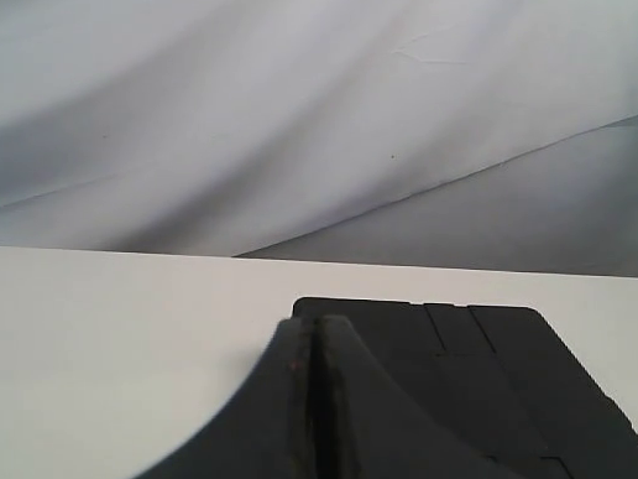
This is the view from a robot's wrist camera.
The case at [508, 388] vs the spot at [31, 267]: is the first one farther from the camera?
no

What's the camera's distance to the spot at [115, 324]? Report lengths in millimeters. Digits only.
553

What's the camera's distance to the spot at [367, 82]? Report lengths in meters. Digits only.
0.889

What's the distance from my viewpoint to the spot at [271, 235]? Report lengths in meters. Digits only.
0.983

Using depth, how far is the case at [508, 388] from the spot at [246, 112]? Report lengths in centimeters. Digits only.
60.5

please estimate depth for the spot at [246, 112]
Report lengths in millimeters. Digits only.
893

